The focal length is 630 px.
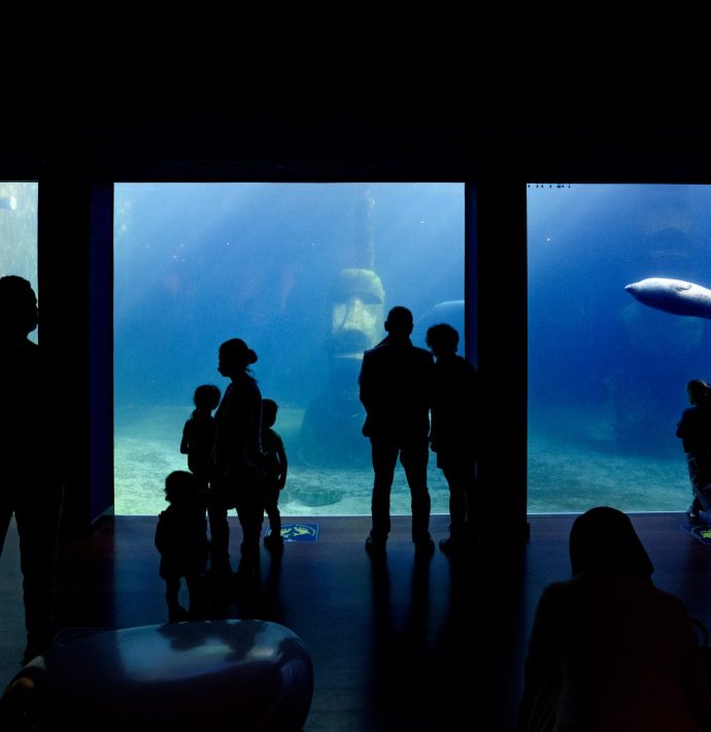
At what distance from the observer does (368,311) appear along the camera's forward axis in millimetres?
24281

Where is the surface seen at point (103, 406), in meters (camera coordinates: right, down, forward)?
(-2.27, 0.37, 5.67)

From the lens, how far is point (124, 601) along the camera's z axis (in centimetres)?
364

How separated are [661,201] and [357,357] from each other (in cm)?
6546

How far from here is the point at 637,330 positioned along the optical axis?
51000 mm

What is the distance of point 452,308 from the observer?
2542 cm

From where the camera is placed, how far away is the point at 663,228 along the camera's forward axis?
47094 millimetres

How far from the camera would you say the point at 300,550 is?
462cm

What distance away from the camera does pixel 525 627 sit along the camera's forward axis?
11.0ft

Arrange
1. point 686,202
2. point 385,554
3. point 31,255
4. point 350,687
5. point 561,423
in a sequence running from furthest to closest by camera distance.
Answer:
point 561,423
point 686,202
point 31,255
point 385,554
point 350,687

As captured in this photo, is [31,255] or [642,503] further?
[31,255]

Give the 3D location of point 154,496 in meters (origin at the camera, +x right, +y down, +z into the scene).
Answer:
(-6.45, 4.18, 20.11)

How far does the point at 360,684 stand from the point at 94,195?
4525 millimetres

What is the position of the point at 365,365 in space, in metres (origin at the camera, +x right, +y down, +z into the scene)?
(0.07, 0.00, 4.41)

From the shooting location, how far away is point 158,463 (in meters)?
29.5

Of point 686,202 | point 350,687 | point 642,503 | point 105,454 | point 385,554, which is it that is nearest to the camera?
point 350,687

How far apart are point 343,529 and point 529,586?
170cm

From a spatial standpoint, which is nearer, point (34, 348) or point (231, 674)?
point (231, 674)

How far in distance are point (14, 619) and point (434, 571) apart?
248 centimetres

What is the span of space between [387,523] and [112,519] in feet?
8.51

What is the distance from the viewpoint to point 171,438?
41969 millimetres

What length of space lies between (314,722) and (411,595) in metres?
1.40

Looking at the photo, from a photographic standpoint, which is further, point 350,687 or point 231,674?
point 350,687
